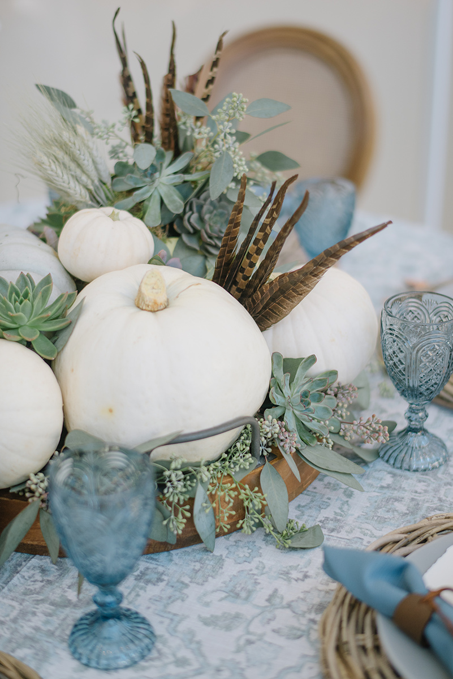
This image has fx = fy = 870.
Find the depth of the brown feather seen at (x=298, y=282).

84 centimetres

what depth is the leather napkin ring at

64 centimetres

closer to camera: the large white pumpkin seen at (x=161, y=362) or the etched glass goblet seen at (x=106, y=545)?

the etched glass goblet

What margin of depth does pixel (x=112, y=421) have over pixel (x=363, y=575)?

11 centimetres

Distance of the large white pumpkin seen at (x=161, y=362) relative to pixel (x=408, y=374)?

28 centimetres

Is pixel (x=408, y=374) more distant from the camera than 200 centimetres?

no

